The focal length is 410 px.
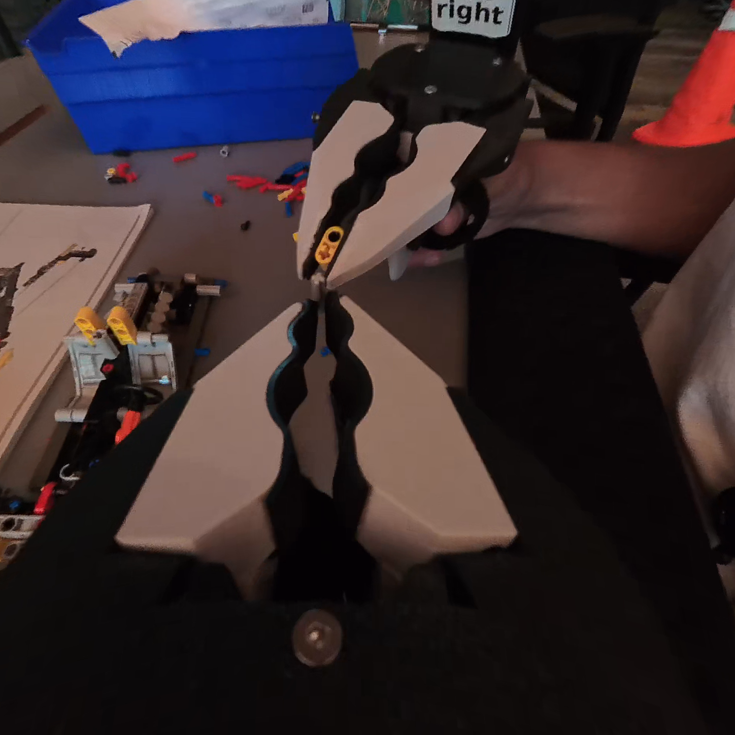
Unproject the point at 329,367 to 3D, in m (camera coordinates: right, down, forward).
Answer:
(-0.025, -0.001, 0.255)

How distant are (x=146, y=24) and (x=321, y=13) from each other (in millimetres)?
172

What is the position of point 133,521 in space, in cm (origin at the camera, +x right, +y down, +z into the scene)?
(-3.9, 2.5, 6.4)

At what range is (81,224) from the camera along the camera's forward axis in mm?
321

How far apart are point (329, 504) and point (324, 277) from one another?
11.6 cm

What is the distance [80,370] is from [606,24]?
1.010m

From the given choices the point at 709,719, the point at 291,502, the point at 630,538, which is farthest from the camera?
the point at 630,538

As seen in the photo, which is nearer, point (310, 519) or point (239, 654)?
point (239, 654)

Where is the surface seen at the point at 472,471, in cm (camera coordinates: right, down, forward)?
(1.9, 1.9, 7.9)

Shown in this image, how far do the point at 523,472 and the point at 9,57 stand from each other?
884 millimetres

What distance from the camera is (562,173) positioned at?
0.284m

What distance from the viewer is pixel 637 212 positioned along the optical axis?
0.979ft

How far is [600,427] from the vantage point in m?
0.221

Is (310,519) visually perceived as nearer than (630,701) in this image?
No

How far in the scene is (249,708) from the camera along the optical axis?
0.145ft

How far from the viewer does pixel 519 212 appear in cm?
29.6

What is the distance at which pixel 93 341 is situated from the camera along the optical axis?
0.186 meters

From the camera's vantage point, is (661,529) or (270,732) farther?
(661,529)

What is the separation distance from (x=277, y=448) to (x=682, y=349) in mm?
278

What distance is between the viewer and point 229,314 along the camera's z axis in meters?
0.275

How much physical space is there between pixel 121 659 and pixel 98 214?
39.1cm

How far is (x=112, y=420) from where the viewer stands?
0.634 ft

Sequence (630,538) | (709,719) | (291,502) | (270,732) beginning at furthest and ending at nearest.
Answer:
(630,538) > (709,719) > (291,502) > (270,732)
